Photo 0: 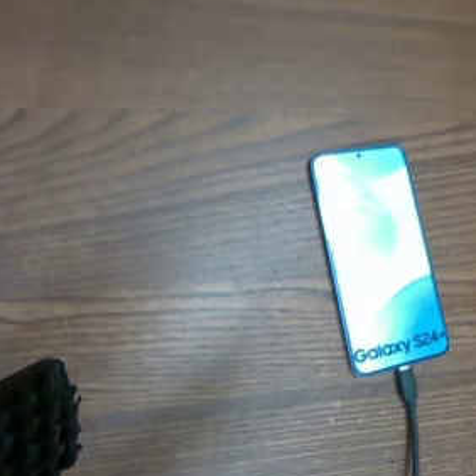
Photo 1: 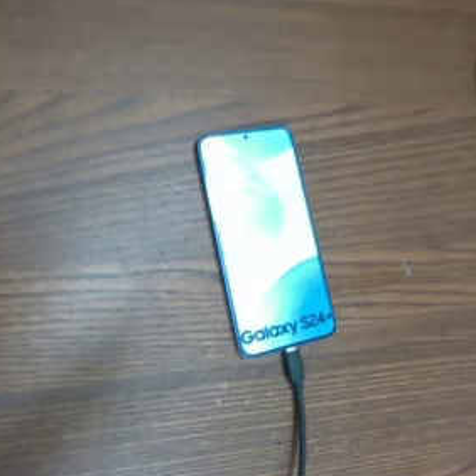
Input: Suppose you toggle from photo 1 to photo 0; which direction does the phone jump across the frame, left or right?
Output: right
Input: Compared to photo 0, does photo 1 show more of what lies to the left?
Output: no
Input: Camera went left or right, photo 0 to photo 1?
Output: right
